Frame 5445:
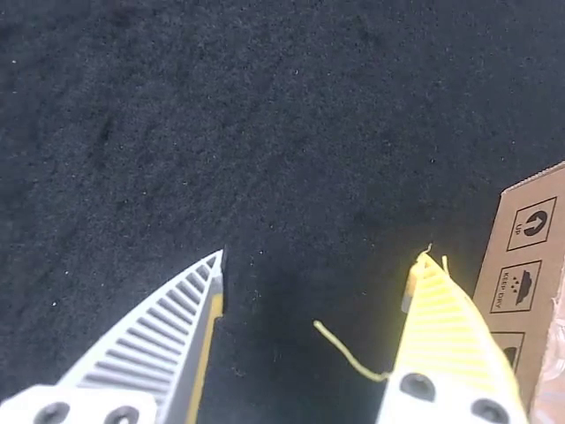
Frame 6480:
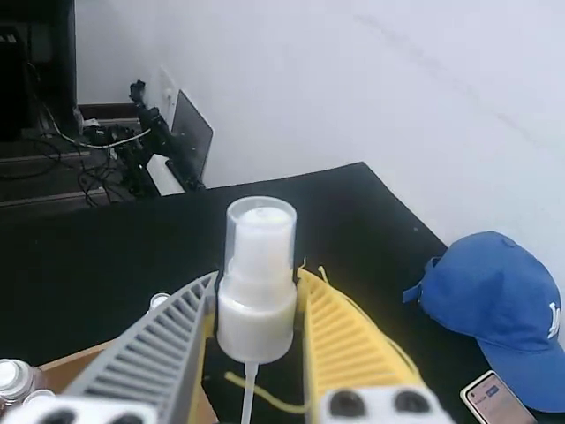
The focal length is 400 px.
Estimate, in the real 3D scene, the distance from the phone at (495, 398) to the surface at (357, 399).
53.8 centimeters.
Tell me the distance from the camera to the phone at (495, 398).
50.0 centimeters.
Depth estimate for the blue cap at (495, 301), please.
51.9 centimeters.
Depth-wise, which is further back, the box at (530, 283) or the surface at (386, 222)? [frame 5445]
The surface at (386, 222).
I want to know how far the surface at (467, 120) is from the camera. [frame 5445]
22.6 centimeters.
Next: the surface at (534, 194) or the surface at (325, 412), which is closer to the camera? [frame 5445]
The surface at (325, 412).
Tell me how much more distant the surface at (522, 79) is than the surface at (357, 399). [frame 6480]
49.9 centimeters.
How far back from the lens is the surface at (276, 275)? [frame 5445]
18.0 centimeters.
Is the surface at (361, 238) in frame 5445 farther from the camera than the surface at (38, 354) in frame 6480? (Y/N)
N.
